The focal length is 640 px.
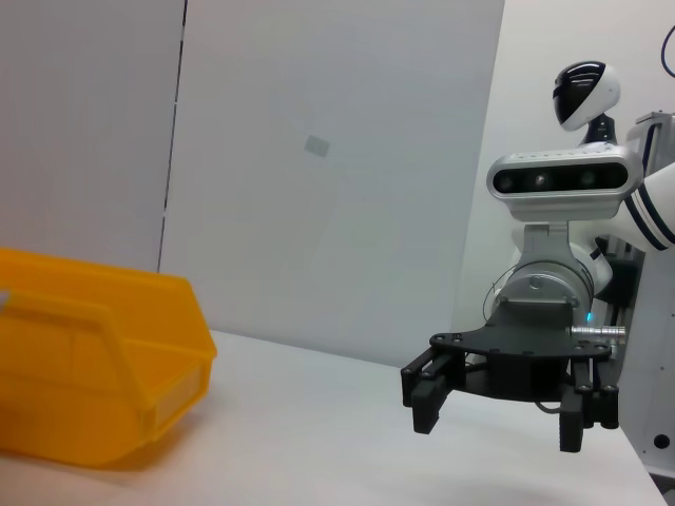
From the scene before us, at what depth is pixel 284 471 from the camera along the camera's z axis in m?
0.490

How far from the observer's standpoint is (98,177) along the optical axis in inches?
32.24

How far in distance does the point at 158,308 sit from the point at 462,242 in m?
0.406

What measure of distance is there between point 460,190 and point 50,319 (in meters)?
0.522

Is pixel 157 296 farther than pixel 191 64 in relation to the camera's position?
No

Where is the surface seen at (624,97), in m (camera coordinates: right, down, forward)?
(1.080, -0.582, 2.380)

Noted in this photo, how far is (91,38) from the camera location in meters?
0.785

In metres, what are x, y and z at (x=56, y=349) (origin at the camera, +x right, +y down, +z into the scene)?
(-0.184, 0.063, 0.435)

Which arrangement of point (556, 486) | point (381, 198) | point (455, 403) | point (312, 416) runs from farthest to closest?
point (381, 198) > point (455, 403) > point (312, 416) > point (556, 486)

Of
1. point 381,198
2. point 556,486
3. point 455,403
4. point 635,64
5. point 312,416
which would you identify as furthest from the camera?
point 635,64

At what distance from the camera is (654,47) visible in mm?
2351

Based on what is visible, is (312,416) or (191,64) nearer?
(312,416)

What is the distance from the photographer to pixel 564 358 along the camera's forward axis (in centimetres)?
35.5

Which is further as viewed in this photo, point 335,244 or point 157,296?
point 335,244

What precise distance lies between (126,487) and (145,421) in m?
0.047

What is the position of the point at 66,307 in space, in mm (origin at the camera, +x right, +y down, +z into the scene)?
(-172, 34, 424)

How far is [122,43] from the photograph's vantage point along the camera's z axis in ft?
2.580

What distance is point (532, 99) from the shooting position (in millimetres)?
2435

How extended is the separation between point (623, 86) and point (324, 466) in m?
2.298

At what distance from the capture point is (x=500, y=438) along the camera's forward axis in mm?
623

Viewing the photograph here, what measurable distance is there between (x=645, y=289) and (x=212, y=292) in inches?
60.09

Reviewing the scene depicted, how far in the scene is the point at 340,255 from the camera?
83.6 cm

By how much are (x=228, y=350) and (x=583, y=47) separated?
211.3cm
